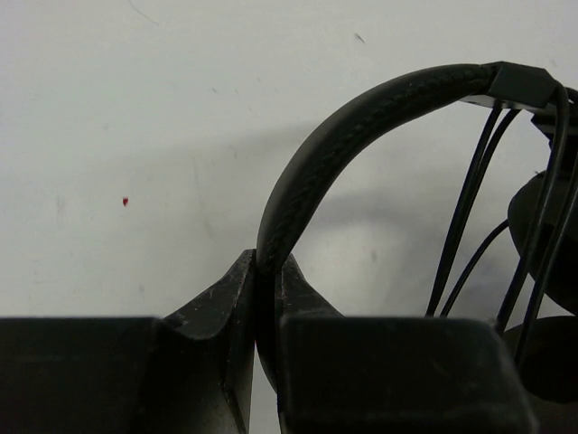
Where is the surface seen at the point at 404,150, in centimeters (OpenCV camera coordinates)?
(9.2, -5.2, 26.6)

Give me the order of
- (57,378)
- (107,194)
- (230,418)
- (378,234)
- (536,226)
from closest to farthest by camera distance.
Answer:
(57,378) → (230,418) → (536,226) → (378,234) → (107,194)

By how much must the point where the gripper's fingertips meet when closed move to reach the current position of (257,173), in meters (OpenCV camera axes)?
(-0.013, -0.052, 0.119)

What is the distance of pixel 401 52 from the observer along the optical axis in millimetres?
285

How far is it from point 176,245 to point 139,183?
5.8 centimetres

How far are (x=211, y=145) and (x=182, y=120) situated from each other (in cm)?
3.3

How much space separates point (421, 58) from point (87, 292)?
31.4 cm

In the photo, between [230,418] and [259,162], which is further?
[259,162]

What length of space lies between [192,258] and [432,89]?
20.0cm

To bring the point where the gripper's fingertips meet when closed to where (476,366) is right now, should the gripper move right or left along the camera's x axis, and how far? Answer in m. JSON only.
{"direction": "right", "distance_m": 0.023}

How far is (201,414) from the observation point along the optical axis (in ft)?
0.202

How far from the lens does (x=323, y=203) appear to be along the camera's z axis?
0.260m

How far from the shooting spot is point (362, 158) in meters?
0.266

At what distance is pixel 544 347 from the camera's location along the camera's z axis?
164 millimetres

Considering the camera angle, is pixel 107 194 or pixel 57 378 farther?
pixel 107 194

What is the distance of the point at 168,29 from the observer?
304mm

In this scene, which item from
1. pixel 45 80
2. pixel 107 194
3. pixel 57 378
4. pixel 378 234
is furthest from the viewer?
pixel 45 80

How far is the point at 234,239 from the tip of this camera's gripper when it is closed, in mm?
113

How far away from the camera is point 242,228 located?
0.260 metres

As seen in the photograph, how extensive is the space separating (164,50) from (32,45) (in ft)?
0.395

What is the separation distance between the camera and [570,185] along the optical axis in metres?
0.134

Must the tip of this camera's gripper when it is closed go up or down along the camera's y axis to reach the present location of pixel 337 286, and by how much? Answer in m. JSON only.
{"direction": "down", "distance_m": 0.029}

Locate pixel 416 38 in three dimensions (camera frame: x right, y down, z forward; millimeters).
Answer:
(110, -148, 286)

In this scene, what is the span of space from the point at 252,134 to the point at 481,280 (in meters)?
0.196

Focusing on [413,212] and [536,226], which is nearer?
[536,226]

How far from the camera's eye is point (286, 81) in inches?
11.23

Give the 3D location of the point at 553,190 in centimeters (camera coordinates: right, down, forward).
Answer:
(10.6, -1.2, 13.7)
